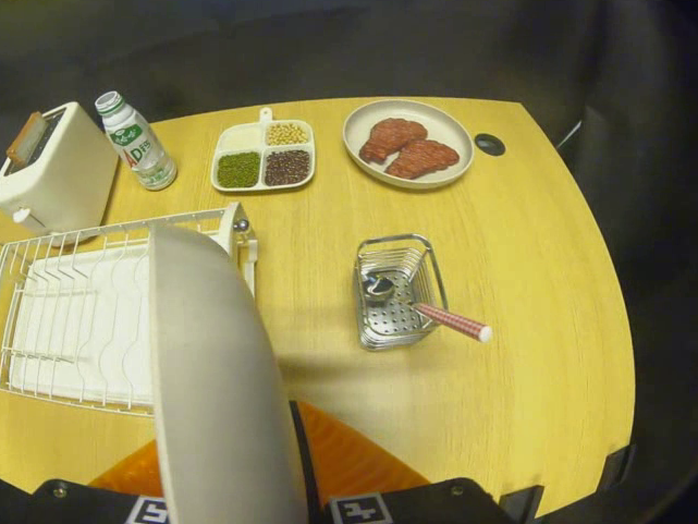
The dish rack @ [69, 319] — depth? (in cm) Around 37.1 centimetres.
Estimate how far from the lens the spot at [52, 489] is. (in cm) Around 4.6 centimetres.
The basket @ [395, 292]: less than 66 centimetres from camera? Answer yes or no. Yes.
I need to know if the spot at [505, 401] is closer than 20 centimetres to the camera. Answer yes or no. No.
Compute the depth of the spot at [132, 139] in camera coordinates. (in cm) Around 39.1 centimetres.
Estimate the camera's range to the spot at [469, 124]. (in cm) Around 60.2 centimetres.
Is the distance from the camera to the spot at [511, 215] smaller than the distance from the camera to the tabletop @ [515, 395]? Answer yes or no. No.
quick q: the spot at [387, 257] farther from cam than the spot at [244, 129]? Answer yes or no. No.
